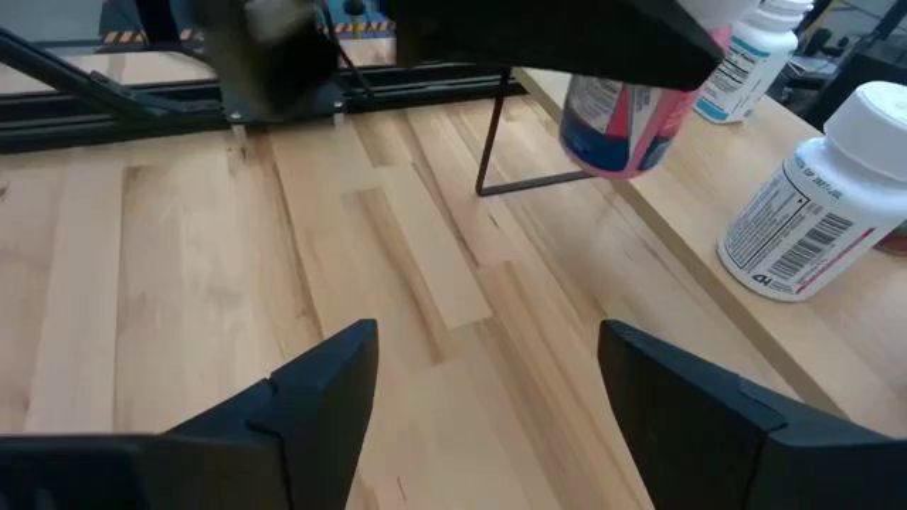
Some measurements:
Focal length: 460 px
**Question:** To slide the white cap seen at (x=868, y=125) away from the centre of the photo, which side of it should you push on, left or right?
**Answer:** Left.

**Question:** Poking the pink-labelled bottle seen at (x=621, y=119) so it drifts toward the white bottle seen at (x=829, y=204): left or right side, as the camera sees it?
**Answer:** Left.

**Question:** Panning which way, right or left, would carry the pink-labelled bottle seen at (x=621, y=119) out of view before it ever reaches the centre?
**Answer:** Left.

